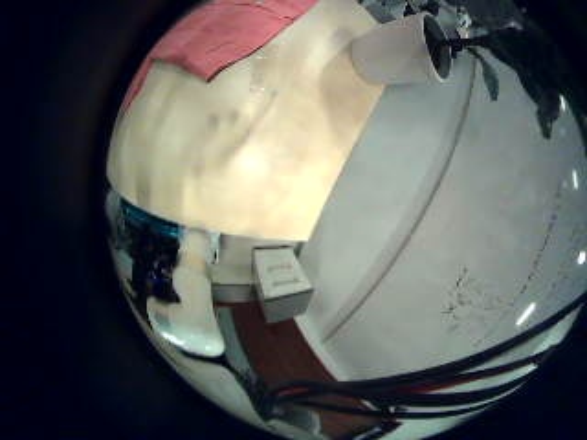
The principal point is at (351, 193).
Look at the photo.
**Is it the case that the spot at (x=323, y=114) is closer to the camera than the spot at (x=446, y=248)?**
Yes.

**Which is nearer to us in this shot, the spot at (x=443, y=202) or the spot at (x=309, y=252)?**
The spot at (x=443, y=202).

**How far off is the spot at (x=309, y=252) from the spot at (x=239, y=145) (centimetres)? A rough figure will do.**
115 centimeters.

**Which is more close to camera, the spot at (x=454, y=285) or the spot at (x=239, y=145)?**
The spot at (x=239, y=145).

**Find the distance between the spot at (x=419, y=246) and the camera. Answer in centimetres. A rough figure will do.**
63 centimeters.

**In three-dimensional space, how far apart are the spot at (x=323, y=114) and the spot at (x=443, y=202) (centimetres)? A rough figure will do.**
63 centimeters.

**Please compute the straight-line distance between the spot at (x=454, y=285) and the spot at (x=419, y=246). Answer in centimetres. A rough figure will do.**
26 centimeters.

